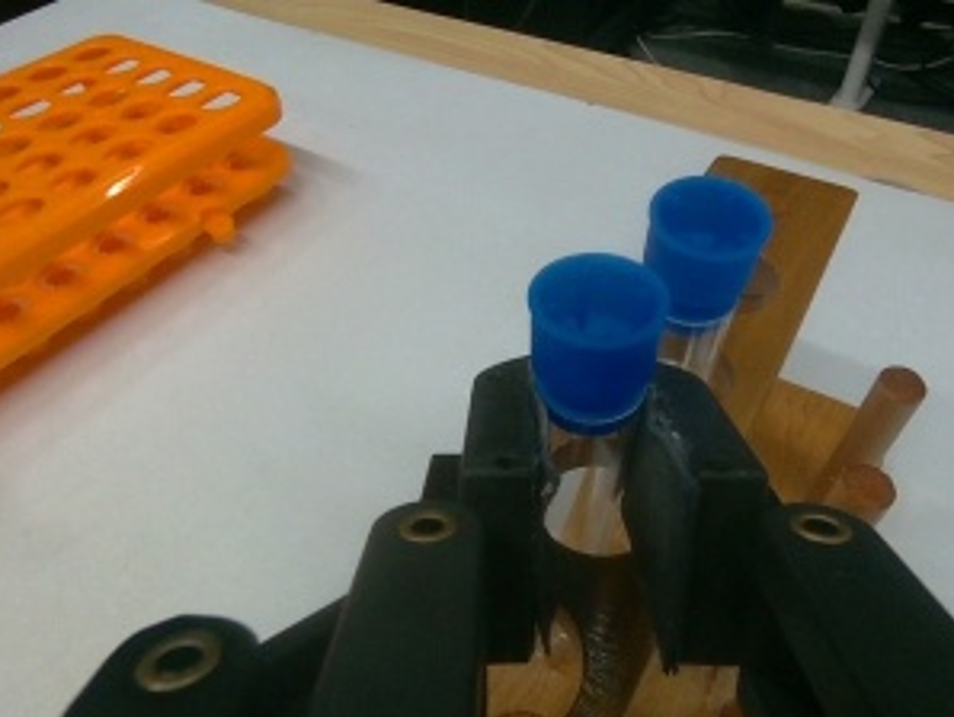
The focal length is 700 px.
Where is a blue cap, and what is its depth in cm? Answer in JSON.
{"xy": [597, 296], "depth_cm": 7.2}
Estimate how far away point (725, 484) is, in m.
0.07
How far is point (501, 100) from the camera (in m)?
0.37
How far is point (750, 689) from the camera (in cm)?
7.5
